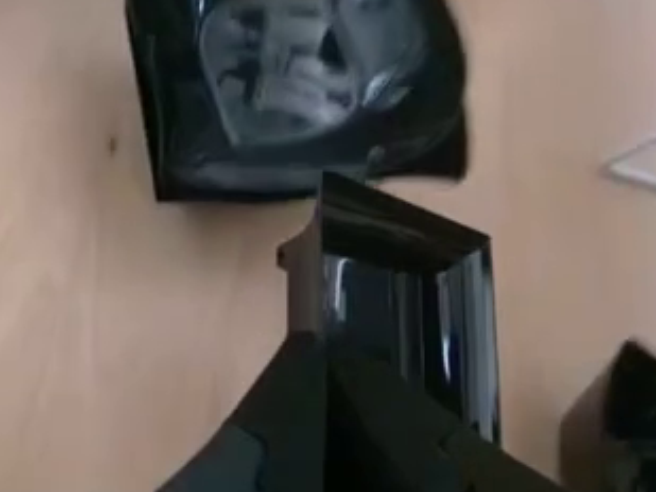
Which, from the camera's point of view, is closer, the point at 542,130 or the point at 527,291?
the point at 527,291

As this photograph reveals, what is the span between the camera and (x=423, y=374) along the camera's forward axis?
135mm

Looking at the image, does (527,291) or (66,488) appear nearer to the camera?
(66,488)

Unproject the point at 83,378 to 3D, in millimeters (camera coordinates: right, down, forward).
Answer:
(-65, 35, 178)

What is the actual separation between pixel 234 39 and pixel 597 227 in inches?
6.65

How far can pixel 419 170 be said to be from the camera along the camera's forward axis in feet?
0.60

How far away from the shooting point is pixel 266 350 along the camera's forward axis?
0.20 metres

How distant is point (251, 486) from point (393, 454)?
1.6 cm

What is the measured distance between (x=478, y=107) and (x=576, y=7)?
0.272 feet

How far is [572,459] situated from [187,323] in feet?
0.43

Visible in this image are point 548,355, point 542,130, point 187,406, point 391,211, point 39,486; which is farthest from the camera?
point 542,130

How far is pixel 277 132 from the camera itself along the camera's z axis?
0.585ft

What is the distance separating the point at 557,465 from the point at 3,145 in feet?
0.67

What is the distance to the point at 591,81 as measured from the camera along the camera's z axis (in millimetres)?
303

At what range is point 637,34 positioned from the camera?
0.33 meters

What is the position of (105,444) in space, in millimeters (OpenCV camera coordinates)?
(-59, 52, 176)

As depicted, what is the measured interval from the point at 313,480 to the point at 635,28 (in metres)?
0.32

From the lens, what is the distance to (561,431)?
24.2 centimetres

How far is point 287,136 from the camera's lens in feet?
0.58

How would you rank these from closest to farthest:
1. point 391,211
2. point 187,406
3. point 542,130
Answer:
point 391,211 → point 187,406 → point 542,130

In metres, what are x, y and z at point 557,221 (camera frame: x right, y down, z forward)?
(0.085, -0.009, 0.271)

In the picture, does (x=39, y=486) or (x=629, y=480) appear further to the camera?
(x=629, y=480)

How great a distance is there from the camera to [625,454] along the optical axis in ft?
0.68
